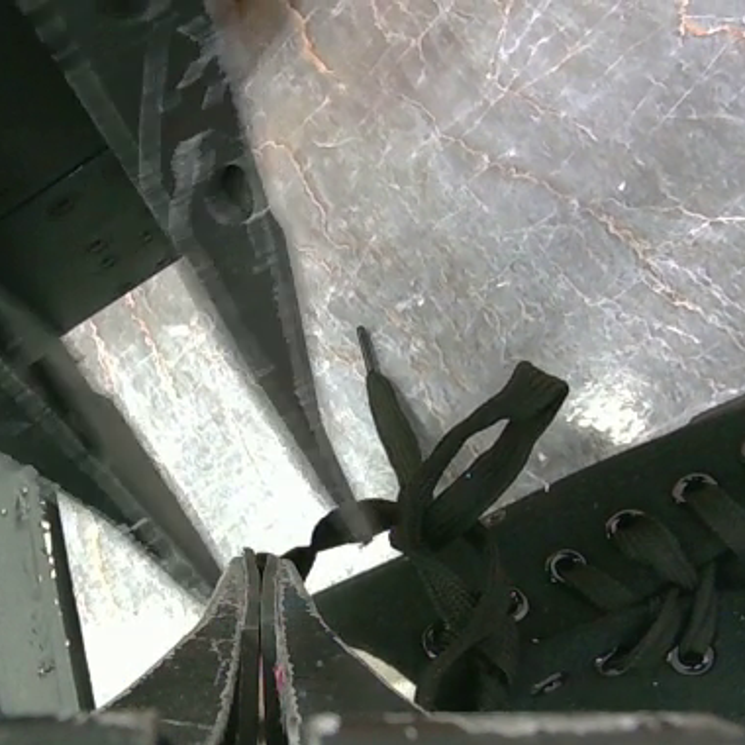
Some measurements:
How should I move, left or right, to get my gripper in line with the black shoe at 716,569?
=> right
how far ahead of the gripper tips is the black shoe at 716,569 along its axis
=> 0.009 m
